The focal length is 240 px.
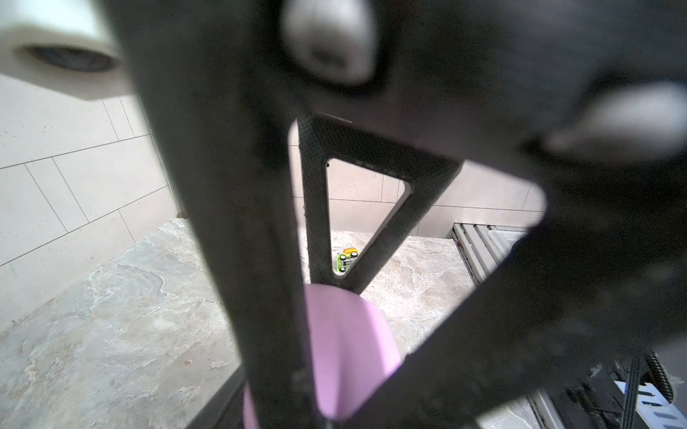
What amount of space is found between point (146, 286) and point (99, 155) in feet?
0.925

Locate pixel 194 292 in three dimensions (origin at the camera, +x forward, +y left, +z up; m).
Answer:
(0.426, 0.246, -0.113)

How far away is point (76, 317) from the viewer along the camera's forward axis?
387mm

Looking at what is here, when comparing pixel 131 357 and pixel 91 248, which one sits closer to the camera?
pixel 131 357

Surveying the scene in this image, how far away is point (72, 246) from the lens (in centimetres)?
46.0

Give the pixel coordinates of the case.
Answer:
(346, 353)

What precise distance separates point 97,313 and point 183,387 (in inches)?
9.36

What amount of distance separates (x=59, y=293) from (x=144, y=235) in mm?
190

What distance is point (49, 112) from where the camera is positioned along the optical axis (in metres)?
0.412

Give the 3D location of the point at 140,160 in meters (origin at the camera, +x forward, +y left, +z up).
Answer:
(0.577, 0.465, 0.144)

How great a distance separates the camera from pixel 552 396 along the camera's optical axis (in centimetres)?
25.8

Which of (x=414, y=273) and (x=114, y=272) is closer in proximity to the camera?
(x=414, y=273)

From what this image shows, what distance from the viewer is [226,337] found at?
34.8cm

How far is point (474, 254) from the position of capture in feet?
1.535

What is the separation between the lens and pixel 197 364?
0.314m

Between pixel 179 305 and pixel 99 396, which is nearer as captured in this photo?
pixel 99 396

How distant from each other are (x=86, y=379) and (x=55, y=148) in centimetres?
38.0

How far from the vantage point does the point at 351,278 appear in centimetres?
10.1
